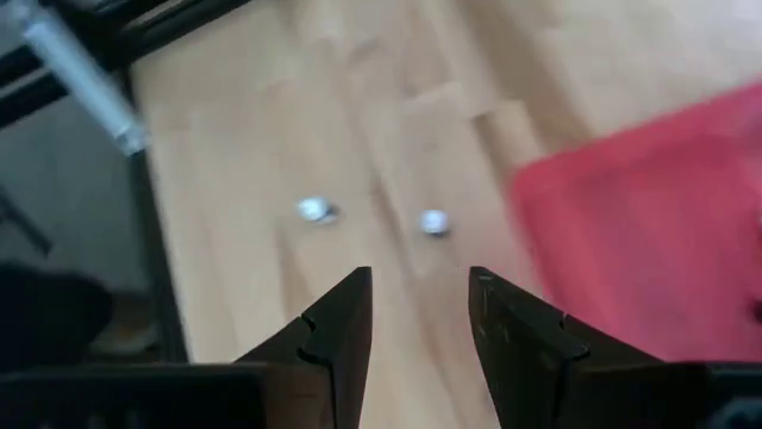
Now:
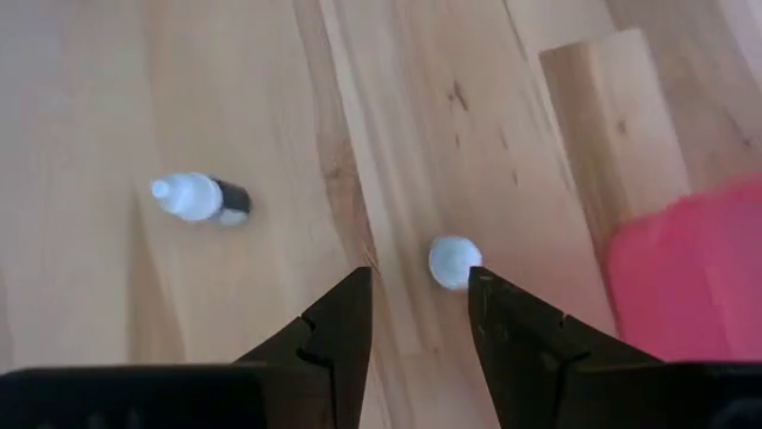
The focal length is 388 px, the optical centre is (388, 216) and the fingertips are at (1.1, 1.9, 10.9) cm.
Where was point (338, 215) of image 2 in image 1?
[377, 212]
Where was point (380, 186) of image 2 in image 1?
[395, 195]
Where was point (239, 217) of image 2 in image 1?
[333, 217]
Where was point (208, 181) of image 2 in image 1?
[322, 200]
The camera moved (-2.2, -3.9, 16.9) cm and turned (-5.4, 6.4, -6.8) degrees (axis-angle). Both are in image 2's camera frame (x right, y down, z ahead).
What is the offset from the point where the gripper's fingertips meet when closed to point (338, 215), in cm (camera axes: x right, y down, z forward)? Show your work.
In image 1: (377, 212)
Lens distortion: small
Without the rotation = (377, 212) rotated by (5.4, -6.4, 6.8) degrees = (336, 171)
Parallax in y = 171 − 215 = -44 px
Pixels from centre = 171 − 216 = -45 px
Depth = (focal length × move down − pixels from centre × move ahead) ÷ parallax = (388 × (-3.9) − (-45) × 16.9) ÷ (-44) = (-1513.2 − (-760.5)) ÷ (-44) = -752.7 ÷ (-44) = 17.1 cm
Right of the camera = (x − centre x) × depth ÷ focal length = (338 − 388) × 17.1 ÷ 388 = -2.2 cm
Down from the camera = (y − centre y) × depth ÷ focal length = (215 − 216) × 17.1 ÷ 388 = 0.0 cm
Offset = (right, down, depth) − fingertips = (-2.2, 0.0, 17.1) − (1.1, 1.9, 10.9) = (-3.3, -1.9, 6.2) cm
Between the fingers? no
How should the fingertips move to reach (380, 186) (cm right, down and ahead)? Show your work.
In image 1: (395, 195)
Lens distortion: small
Without the rotation = (395, 195) rotated by (5.4, -6.4, 6.8) degrees = (356, 156)
Parallax in y = 156 − 186 = -30 px
Pixels from centre = 156 − 216 = -60 px
Depth = (focal length × move down − pixels from centre × move ahead) ÷ parallax = (388 × (-3.9) − (-60) × 16.9) ÷ (-30) = (-1513.2 − (-1014)) ÷ (-30) = -499.2 ÷ (-30) = 16.6 cm
Right of the camera = (x − centre x) × depth ÷ focal length = (380 − 388) × 16.6 ÷ 388 = -0.3 cm
Down from the camera = (y − centre y) × depth ÷ focal length = (186 − 216) × 16.6 ÷ 388 = -1.3 cm
Offset = (right, down, depth) − fingertips = (-0.3, -1.3, 16.6) − (1.1, 1.9, 10.9) = (-1.4, -3.2, 5.7) cm
Between the fingers? no
